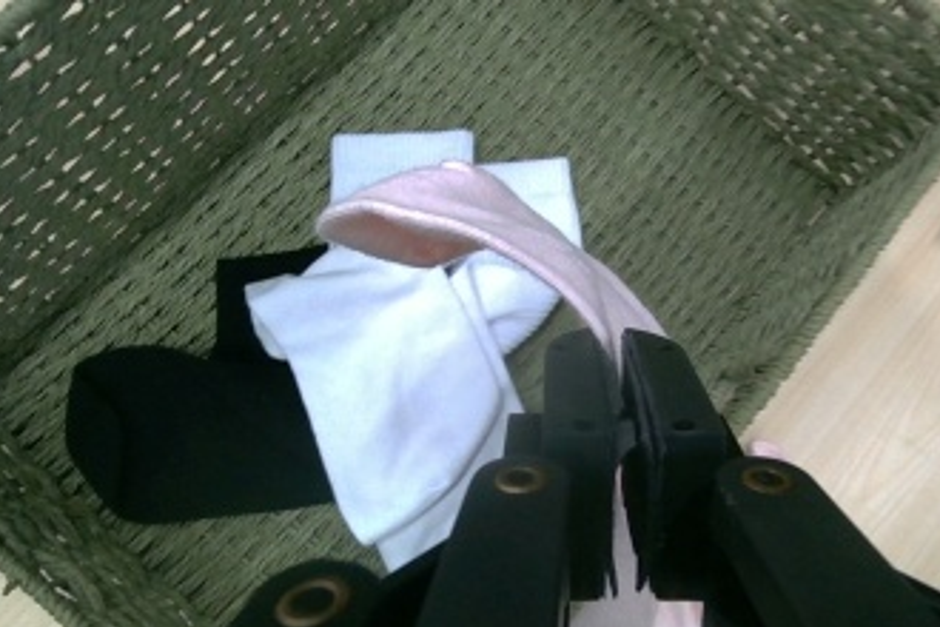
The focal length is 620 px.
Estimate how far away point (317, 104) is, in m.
0.312
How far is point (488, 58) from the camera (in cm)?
32.8
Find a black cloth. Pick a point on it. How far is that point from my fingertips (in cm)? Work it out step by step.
Where the fingertips would meet: at (602, 383), depth ≈ 11.4 cm
Black cloth: at (192, 437), depth ≈ 27.1 cm
Forward = object depth − fingertip depth = 27.1 − 11.4 = 15.7 cm
Right of the fingertips ≈ -16.7 cm
Down from the fingertips ≈ 3.4 cm
Straight-line distance = √(forward² + right² + down²) = √(15.7² + (-16.7)² + 3.4²) = 23.2 cm
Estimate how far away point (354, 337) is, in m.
0.272
